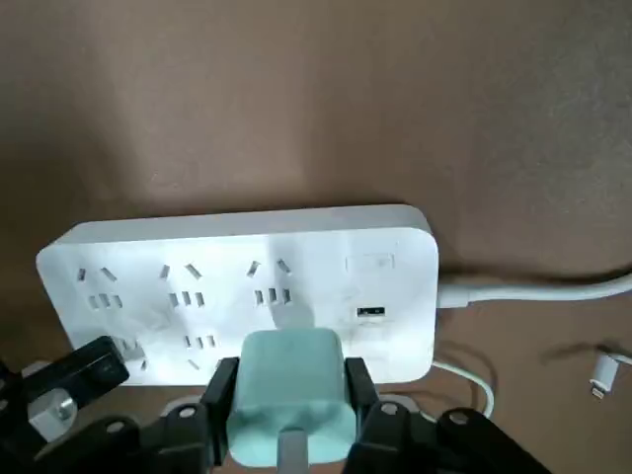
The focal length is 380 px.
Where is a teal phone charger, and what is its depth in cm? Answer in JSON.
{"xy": [289, 389], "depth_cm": 12.5}
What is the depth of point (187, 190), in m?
0.182
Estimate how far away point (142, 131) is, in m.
0.171
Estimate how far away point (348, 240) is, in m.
0.159
